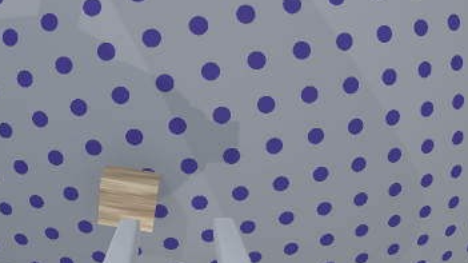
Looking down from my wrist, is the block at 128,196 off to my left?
yes

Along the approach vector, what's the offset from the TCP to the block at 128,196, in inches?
1.8 inches

